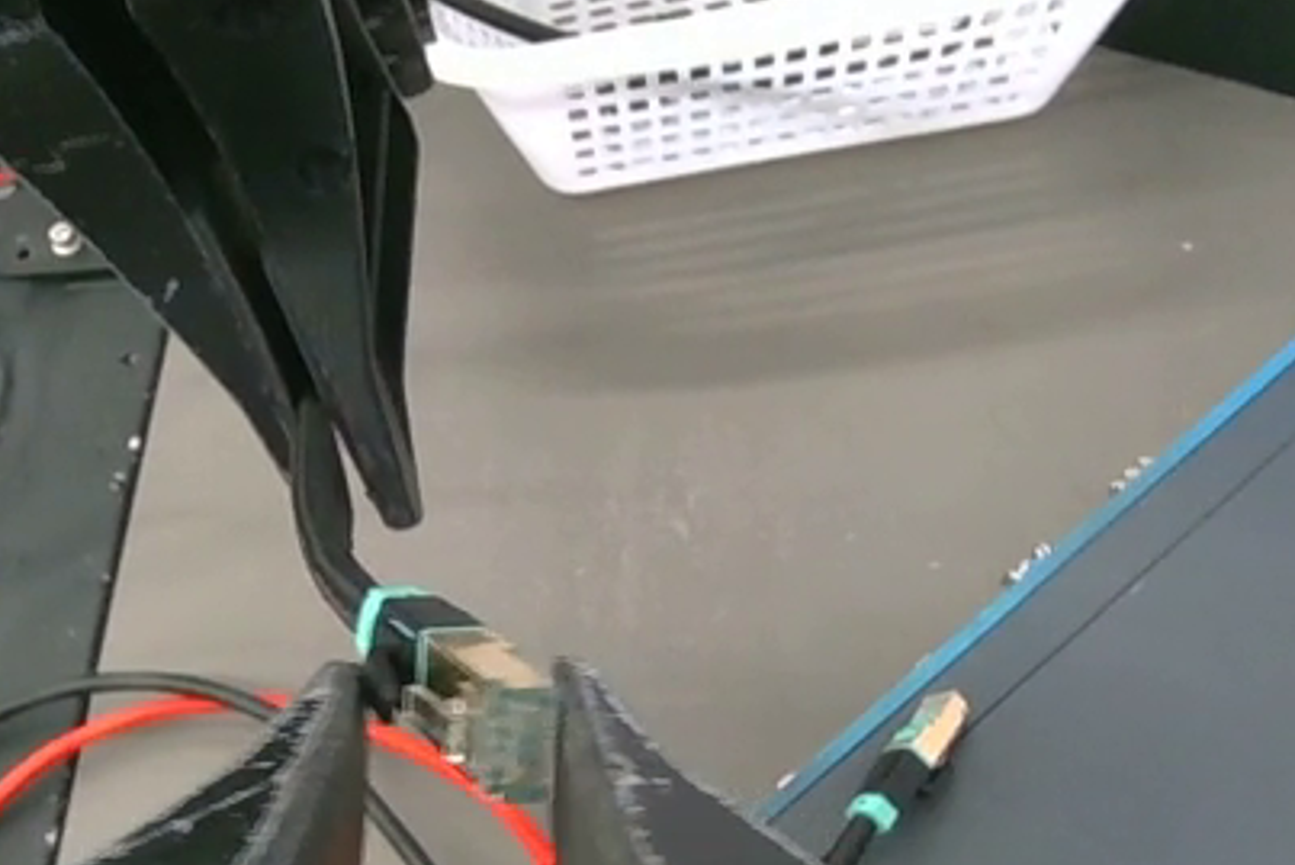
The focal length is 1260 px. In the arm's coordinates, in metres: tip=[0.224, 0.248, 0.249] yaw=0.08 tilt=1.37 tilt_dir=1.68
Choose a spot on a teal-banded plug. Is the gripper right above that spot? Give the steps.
Teal-banded plug: pixel (499, 702)
Going straight down, the gripper lands at: (459, 689)
Offset right in the picture ≈ 0.006 m
Offset up in the picture ≈ -0.008 m
Picture right, in the arm's axes = (cos(yaw), sin(yaw)) = (cos(0.08), sin(0.08)) = (0.997, 0.080)
Picture up, in the arm's axes = (-sin(yaw), cos(yaw)) = (-0.080, 0.997)
Move = offset right × picture right + offset up × picture up = 0.006 × (0.997, 0.080) + (-0.008) × (-0.080, 0.997) = (0.007, -0.007) m
New position = tip + move = (0.224, 0.248) + (0.007, -0.007) = (0.231, 0.241) m
Distance to move = √(0.007² + (-0.007)²) = 0.010 m
Lined up (within 0.02 m)? 0.010 < 0.02, so yes
